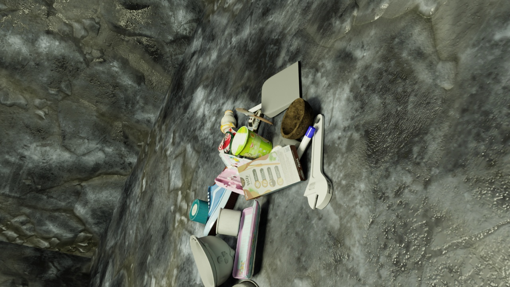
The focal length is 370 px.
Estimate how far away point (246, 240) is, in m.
1.04
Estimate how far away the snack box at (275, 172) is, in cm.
102.0
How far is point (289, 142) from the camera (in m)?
1.06
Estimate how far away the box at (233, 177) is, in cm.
114.0
